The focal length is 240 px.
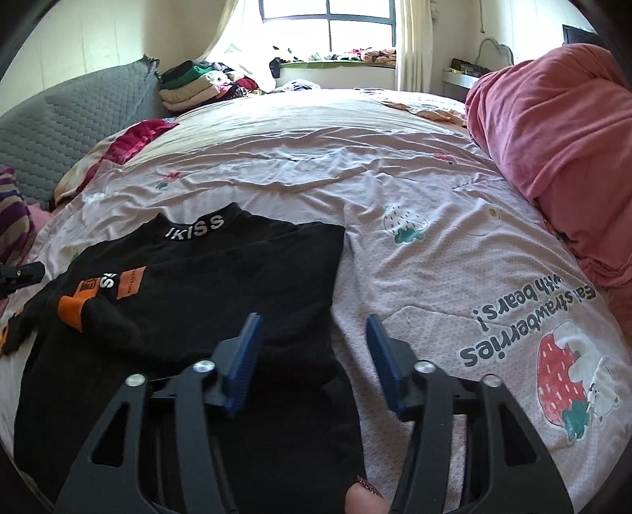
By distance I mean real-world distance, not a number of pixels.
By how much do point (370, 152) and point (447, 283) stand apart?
327 millimetres

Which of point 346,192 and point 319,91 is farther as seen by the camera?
point 319,91

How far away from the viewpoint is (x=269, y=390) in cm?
15.0

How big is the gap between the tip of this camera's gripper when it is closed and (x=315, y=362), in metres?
0.046

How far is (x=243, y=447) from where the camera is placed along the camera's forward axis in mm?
119

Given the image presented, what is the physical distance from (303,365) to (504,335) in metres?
0.177

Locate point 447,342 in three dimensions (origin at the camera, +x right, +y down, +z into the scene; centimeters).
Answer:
(10.7, 6.6, 16.5)

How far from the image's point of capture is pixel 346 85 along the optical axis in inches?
85.11

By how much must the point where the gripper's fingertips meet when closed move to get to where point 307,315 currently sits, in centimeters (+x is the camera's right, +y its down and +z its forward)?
(-0.6, 0.8, 5.9)

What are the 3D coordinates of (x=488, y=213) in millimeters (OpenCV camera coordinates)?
(250, -66, 279)

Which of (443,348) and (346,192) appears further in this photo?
(346,192)

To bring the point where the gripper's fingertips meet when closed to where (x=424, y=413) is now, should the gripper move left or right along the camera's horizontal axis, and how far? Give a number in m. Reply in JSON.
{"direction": "right", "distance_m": 0.030}

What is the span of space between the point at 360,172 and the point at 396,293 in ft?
0.795

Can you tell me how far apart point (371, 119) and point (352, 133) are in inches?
8.93

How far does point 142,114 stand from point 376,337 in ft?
6.017

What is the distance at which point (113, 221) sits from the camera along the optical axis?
35.6 cm

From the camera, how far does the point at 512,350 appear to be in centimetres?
14.7

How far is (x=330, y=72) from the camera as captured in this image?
2069 millimetres

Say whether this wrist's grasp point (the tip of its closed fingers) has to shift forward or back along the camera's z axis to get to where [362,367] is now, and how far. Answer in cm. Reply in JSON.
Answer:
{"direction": "forward", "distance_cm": 2.1}

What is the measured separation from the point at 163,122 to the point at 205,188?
0.937m

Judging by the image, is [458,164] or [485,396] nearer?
[485,396]

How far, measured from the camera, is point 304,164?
1.370 ft

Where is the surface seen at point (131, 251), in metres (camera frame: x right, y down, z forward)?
(-0.269, -0.012, 0.283)

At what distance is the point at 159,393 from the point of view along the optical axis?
0.205 feet

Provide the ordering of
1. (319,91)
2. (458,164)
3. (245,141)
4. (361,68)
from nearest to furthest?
(458,164) → (245,141) → (319,91) → (361,68)

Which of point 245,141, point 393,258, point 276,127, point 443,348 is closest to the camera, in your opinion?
point 443,348

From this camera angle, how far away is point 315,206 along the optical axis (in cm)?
32.1
